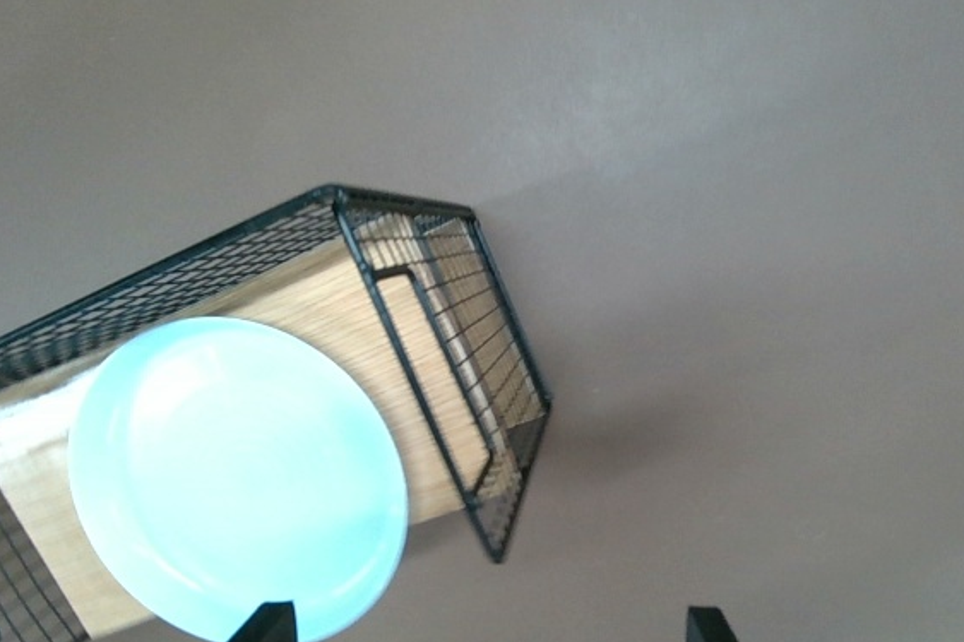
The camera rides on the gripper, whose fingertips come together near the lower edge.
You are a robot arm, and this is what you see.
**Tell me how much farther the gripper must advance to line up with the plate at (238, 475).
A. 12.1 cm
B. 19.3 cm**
B.

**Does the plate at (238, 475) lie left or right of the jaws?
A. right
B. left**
B.

